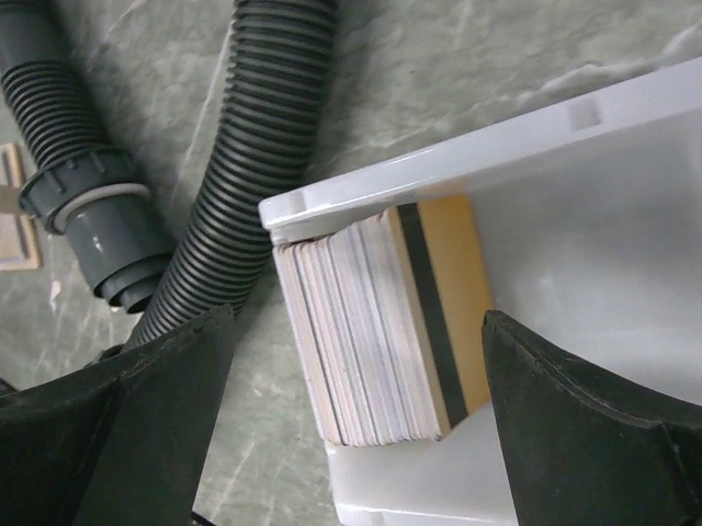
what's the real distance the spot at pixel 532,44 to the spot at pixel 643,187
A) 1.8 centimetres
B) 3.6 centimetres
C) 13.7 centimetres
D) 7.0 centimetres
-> D
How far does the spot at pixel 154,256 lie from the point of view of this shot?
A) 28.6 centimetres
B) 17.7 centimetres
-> A
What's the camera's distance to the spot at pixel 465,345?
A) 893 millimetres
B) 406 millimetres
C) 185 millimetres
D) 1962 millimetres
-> C
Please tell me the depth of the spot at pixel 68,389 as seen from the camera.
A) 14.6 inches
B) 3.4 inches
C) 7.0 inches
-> B
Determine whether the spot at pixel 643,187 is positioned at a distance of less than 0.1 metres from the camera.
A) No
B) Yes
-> A
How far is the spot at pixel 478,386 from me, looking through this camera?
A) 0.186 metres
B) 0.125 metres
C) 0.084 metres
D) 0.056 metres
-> A
